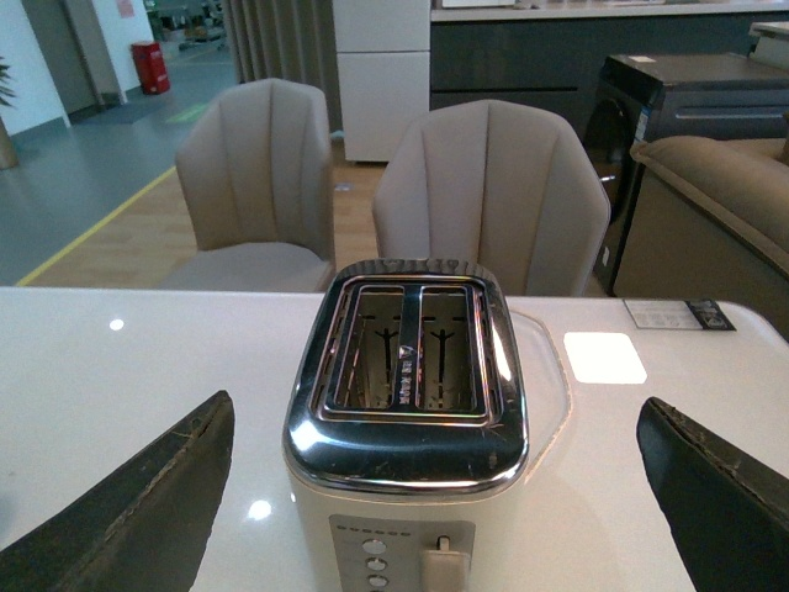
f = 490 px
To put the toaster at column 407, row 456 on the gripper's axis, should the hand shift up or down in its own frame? Down.
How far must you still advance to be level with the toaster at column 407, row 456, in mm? 123 mm.
